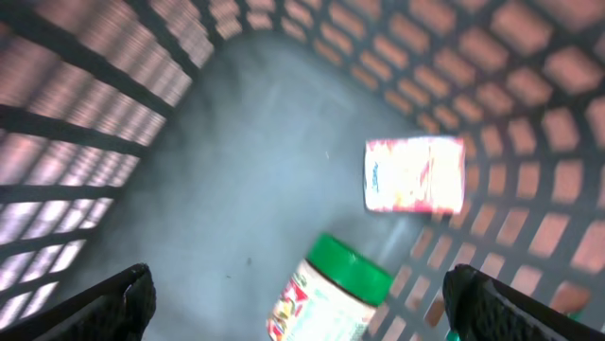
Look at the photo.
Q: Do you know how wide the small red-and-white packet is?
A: Probably around 7.3 cm.
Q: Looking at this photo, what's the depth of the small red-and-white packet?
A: About 23.8 cm from the camera.
